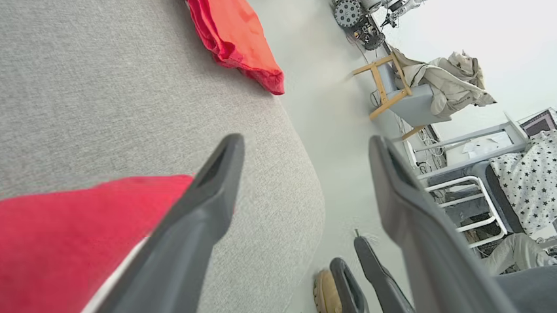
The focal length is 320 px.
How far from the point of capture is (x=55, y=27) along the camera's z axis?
0.221m

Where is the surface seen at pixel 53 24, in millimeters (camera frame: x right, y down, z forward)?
(-157, -93, 221)

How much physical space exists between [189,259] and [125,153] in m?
0.187

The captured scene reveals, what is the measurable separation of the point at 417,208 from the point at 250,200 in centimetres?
26.0

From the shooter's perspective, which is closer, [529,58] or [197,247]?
[197,247]

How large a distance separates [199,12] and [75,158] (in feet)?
0.632

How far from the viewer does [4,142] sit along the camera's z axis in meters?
0.175

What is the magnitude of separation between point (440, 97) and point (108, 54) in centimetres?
215.0

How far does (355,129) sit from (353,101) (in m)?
0.308

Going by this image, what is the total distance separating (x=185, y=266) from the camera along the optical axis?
69 mm

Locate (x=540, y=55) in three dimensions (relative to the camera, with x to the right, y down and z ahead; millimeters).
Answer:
(2341, -899, 2608)

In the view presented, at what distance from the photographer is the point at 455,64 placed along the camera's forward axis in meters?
1.943

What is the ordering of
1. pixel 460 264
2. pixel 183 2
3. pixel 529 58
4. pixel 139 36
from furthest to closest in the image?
pixel 529 58 > pixel 183 2 > pixel 139 36 > pixel 460 264

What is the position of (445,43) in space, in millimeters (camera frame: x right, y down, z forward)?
(1613, -1091, 2902)

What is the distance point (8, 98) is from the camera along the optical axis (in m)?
0.183

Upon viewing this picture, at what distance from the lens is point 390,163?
3.51 inches

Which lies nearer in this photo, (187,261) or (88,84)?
(187,261)

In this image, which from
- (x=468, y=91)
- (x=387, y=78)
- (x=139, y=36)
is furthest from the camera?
(x=387, y=78)

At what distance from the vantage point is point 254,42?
1.183ft

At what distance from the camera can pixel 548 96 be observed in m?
2.698

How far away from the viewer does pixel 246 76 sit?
40.4cm

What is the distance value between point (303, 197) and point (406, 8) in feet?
9.726

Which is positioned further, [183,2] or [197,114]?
[183,2]
